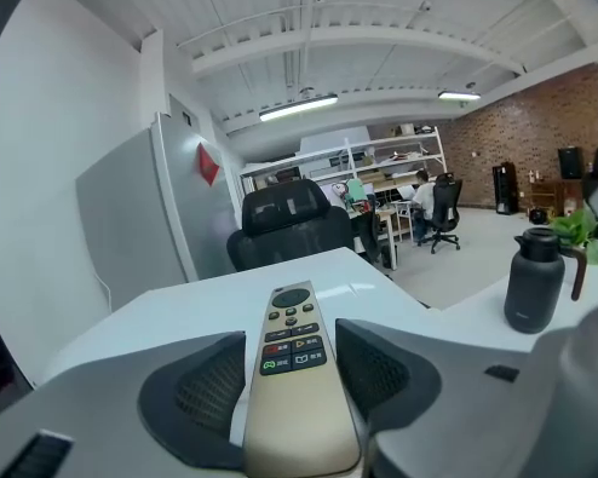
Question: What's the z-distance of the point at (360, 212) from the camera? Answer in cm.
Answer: 155.7 cm

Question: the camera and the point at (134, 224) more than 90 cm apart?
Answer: nope

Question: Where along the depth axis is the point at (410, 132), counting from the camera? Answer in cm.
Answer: 288.7 cm

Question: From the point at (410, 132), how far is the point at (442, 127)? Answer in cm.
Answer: 223.5 cm

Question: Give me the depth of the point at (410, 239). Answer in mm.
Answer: 3200 mm

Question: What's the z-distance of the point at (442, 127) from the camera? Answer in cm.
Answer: 379.1 cm

